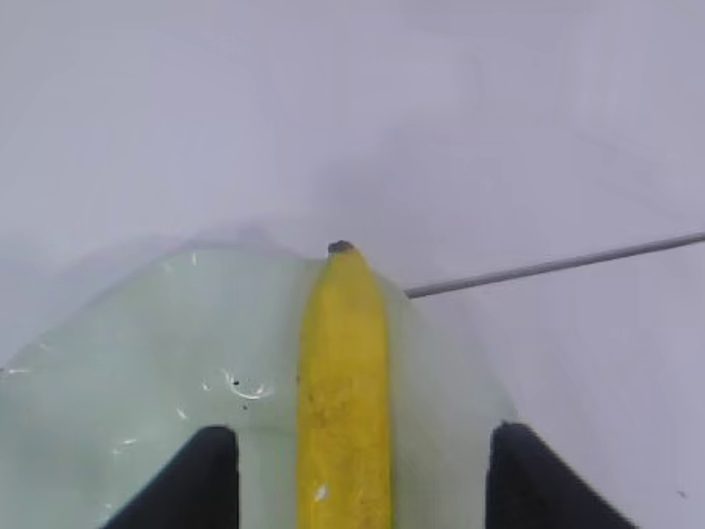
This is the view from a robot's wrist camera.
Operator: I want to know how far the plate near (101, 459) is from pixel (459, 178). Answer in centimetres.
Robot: 21.7 cm.
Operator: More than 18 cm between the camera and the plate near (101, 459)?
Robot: Yes.
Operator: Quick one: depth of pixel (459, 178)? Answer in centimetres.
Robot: 39.9 cm.
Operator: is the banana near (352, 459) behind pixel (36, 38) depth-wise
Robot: No.
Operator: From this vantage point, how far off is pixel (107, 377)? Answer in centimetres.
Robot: 31.1 cm.
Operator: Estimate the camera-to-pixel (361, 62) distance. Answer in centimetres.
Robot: 41.9 cm.
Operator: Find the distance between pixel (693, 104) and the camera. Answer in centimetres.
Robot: 43.1 cm.
